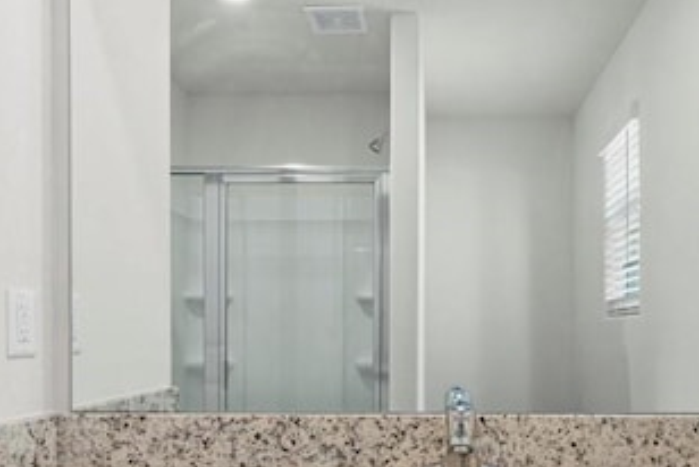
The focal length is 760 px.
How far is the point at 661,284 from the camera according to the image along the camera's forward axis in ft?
4.38

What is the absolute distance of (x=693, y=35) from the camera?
1379 mm

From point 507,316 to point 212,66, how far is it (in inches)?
28.2

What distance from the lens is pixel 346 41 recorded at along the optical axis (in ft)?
4.78

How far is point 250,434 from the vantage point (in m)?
1.35

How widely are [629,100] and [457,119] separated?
0.32 m

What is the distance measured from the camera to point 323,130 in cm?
145

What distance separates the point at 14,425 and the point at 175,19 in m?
0.78

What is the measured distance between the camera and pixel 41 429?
134cm

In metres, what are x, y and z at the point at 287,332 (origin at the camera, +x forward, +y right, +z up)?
(1.43, -0.11, -0.19)

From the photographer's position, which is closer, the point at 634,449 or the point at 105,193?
the point at 634,449

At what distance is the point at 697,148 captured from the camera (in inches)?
53.8

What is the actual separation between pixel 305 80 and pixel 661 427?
2.95 feet

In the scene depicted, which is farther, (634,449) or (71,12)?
(71,12)

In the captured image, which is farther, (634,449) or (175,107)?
(175,107)

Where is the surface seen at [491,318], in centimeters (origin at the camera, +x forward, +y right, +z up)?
(137, 26, -16)

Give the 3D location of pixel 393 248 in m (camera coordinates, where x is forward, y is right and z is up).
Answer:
(1.43, 0.09, -0.03)

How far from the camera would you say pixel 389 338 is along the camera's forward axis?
1410 mm

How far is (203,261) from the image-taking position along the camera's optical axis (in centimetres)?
146

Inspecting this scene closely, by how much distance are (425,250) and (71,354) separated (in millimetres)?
668

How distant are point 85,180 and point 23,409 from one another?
1.39 feet
